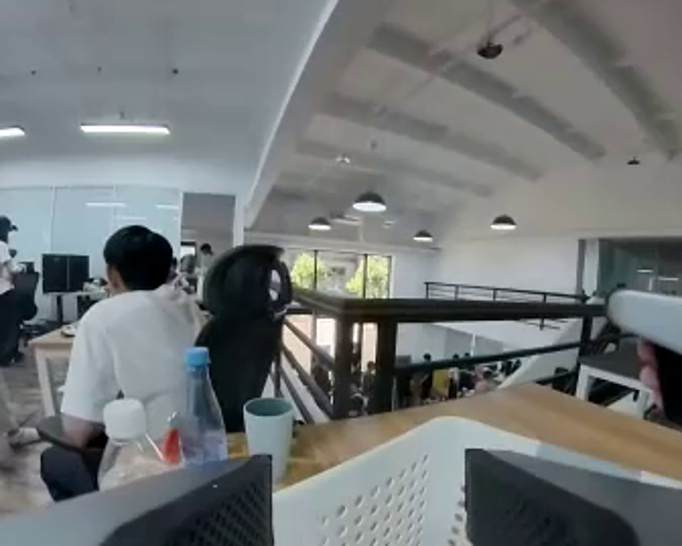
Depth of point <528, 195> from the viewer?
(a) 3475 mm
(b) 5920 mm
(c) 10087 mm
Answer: b
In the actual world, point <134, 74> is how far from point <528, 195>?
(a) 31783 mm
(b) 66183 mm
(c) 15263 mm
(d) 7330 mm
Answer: d
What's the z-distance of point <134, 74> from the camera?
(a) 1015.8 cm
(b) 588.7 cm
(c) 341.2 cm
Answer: c
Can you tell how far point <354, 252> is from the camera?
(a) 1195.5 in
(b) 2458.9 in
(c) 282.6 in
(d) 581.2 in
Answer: c
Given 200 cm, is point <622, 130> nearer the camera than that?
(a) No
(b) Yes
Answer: a
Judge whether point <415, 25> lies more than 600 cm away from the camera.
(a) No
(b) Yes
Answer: a
